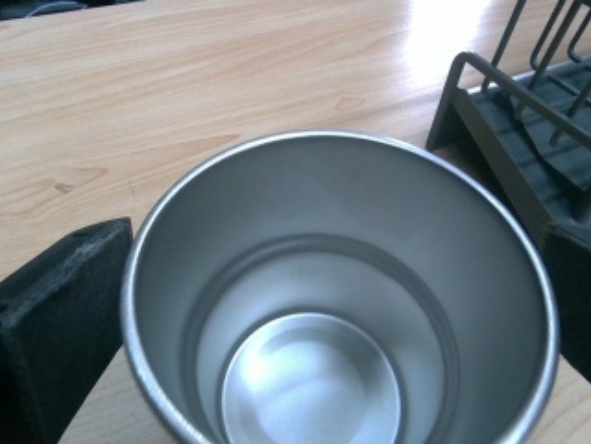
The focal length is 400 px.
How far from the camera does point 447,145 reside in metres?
0.223

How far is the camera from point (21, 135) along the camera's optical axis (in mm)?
222

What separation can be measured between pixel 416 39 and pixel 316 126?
13.6 cm

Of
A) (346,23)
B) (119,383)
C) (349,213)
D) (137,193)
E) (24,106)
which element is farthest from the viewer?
(346,23)

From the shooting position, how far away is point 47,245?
0.586 feet

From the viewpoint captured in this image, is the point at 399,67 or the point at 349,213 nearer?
the point at 349,213

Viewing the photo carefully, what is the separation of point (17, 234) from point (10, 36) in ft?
0.641

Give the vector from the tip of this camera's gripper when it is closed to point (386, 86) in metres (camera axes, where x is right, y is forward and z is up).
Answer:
(0.051, 0.151, 0.097)

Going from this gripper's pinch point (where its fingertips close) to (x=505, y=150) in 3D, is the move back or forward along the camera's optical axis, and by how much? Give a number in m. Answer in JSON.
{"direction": "forward", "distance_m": 0.063}

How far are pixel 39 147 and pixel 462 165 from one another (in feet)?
0.754

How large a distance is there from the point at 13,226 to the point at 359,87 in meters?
0.209

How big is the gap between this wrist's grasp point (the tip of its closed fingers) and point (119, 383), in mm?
94

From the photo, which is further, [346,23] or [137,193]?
[346,23]

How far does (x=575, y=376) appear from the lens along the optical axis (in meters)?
0.149

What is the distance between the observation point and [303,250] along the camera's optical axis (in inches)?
4.07

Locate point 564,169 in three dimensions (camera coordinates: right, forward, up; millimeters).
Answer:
(119, 176, 23)

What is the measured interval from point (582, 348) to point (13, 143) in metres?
0.262

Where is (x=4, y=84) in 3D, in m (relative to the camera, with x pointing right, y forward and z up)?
(-0.185, 0.253, 0.087)

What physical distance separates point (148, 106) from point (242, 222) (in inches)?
7.13

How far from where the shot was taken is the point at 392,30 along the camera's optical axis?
31.5 centimetres

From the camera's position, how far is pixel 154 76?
0.859 ft

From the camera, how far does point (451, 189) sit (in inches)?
3.39

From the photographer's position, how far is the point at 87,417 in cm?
13.7

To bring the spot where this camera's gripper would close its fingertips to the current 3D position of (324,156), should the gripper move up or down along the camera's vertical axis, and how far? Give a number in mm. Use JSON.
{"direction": "up", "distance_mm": 24}

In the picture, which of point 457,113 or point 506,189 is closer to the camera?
point 506,189

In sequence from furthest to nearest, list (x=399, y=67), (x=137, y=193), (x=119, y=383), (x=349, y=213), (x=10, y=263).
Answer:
(x=399, y=67) → (x=137, y=193) → (x=10, y=263) → (x=119, y=383) → (x=349, y=213)

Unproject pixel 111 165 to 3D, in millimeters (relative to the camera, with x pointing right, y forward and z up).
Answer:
(-97, 210, 30)
